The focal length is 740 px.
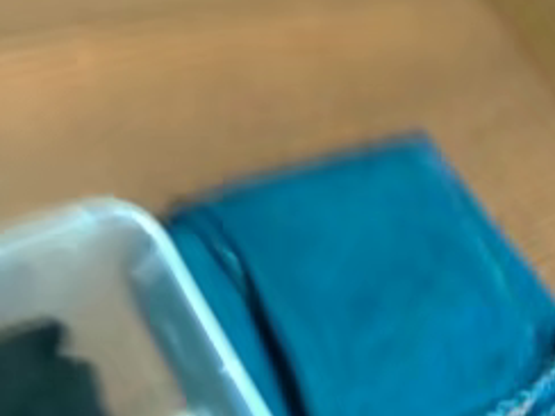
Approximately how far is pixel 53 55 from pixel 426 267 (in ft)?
0.99

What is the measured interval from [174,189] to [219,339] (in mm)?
217

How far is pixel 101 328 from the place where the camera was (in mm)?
332

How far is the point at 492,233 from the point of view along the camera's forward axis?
1.959 feet

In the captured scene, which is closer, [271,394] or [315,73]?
[271,394]

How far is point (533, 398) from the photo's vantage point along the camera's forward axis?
20.21 inches

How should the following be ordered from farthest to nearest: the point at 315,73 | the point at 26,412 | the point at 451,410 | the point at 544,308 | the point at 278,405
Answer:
the point at 315,73 → the point at 544,308 → the point at 451,410 → the point at 278,405 → the point at 26,412

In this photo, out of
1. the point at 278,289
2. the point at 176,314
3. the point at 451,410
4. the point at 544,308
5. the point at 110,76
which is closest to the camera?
the point at 176,314

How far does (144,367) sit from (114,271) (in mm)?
46

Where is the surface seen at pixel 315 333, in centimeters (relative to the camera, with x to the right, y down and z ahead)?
(2.1, 7.3, 43.1)

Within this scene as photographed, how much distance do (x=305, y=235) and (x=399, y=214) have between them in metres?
0.10

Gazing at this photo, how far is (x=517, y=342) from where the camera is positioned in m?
0.55

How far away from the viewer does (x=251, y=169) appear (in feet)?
1.81

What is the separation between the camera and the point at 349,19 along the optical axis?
71.3 centimetres

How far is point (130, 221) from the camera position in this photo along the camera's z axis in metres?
0.31

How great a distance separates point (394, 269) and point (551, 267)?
236 millimetres

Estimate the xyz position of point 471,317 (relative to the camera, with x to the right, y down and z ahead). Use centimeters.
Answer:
(13.5, 7.6, 52.6)

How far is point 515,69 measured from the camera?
32.44 inches

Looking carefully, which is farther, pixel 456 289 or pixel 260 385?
pixel 456 289

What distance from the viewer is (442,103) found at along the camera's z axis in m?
0.72

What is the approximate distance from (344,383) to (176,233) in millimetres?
128

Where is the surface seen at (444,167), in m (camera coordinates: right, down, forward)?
(0.134, -0.033, 0.609)

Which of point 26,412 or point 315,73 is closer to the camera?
point 26,412
